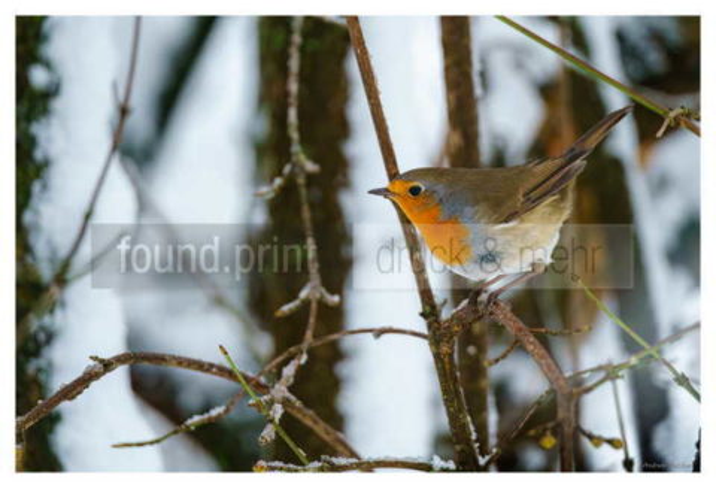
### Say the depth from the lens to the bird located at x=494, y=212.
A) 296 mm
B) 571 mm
B) 571 mm

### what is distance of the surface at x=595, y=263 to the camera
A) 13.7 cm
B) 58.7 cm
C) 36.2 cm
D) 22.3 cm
B) 58.7 cm

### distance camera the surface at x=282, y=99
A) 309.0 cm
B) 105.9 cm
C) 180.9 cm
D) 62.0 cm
D) 62.0 cm

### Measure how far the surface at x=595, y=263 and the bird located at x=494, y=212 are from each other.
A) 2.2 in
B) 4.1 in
A) 2.2 in

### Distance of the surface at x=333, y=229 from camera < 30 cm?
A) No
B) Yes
A) No

